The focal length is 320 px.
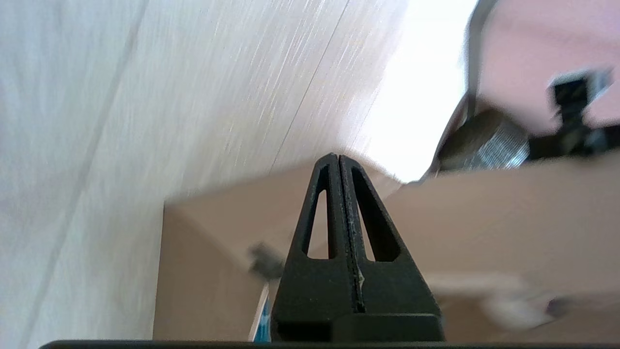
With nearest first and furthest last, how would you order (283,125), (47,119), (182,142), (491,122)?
1. (47,119)
2. (182,142)
3. (283,125)
4. (491,122)

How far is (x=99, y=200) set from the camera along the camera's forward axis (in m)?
0.218

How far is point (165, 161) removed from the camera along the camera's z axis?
0.812 feet

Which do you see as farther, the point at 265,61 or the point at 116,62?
the point at 265,61

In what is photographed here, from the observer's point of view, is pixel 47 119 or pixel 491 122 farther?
pixel 491 122

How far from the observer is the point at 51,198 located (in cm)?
19.3

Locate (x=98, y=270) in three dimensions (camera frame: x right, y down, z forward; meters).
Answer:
(-0.164, 0.071, 0.240)

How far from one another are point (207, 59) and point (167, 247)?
0.160 metres

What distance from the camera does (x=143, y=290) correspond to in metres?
0.286

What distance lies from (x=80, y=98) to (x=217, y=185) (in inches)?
5.65

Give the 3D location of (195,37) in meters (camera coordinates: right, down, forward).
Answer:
(-0.081, -0.100, 0.220)

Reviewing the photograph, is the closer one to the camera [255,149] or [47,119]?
[47,119]

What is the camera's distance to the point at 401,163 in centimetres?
85.0

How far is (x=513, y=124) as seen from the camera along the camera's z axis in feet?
3.555

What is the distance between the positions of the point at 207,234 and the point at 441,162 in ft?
3.766

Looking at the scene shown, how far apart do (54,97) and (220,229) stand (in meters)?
0.131

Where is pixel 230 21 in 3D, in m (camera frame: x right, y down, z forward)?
(-0.061, -0.119, 0.236)

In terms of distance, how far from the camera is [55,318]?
0.753 feet

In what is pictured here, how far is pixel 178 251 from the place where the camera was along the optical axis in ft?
0.847

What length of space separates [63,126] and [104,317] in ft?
0.567

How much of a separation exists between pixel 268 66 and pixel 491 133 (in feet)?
3.434

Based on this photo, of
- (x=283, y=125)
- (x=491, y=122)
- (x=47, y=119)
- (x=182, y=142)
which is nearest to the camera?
(x=47, y=119)

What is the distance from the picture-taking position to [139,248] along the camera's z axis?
0.862ft
